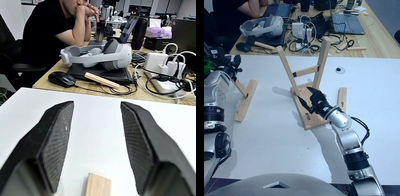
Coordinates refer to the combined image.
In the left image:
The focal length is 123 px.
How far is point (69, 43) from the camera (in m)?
0.805
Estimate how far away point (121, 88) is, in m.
0.448
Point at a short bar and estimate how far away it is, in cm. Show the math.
Position in the image: (98, 186)
Edges: (86, 184), (111, 184)
Size in the image = 111 - 86 = 25 px
Actual size ≈ 3.9 cm
Depth = focal length × actual size / size in the image = 123 × 3.9 / 25 = 19.2 cm
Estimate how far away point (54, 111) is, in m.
0.074
